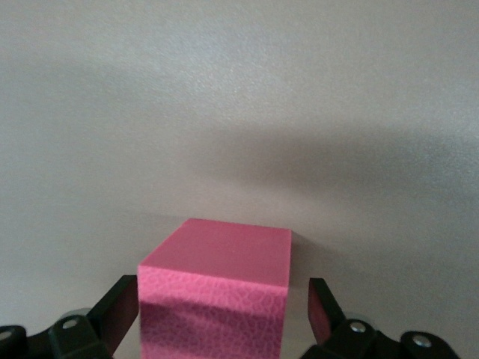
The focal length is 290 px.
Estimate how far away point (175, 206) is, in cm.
17.2
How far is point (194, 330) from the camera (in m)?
0.118
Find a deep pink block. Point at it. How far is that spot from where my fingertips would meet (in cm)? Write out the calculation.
Where the fingertips would meet: pixel (223, 292), depth ~ 16.4 cm
Deep pink block: pixel (213, 282), depth ~ 11.2 cm
Ahead = object depth - fingertip depth = 11.2 - 16.4 = -5.2 cm
Right of the fingertips ~ -0.1 cm
Down from the fingertips ~ -2.4 cm
Straight-line distance = sqrt(ahead**2 + right**2 + down**2) = sqrt((-5.2)**2 + (-0.1)**2 + (-2.4)**2) = 5.7 cm
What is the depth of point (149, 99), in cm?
16.0
